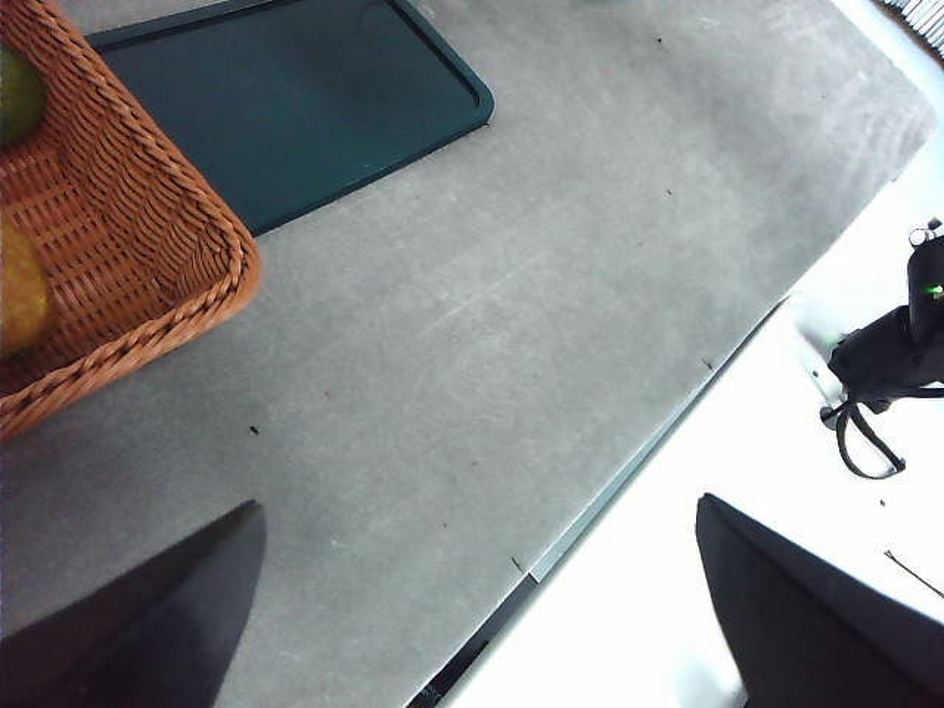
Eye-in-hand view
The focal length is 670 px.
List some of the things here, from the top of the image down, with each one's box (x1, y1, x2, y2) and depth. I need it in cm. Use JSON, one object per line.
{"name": "brown wicker basket", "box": [0, 0, 261, 440], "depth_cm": 35.3}
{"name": "dark green tray", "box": [90, 0, 494, 235], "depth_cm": 44.5}
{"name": "green avocado", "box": [0, 44, 46, 146], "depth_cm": 32.6}

